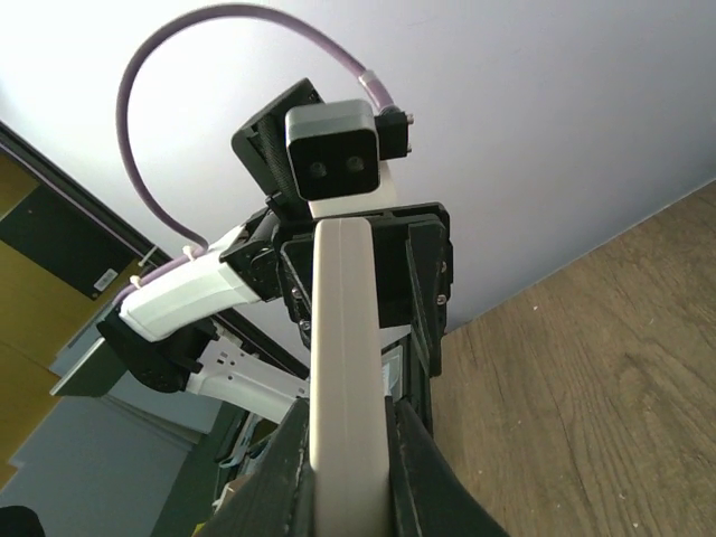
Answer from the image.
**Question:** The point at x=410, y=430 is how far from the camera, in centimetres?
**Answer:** The point at x=410, y=430 sits about 7.9 cm away.

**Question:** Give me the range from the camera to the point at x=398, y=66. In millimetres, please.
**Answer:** The camera is 607 mm from the point at x=398, y=66.

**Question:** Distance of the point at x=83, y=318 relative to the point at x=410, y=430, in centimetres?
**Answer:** Roughly 383.1 cm.

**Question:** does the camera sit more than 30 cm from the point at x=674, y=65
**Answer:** Yes.

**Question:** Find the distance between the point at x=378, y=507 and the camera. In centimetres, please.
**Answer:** That's 6.3 cm.

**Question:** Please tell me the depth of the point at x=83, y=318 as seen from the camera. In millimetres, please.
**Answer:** It's about 3280 mm away.

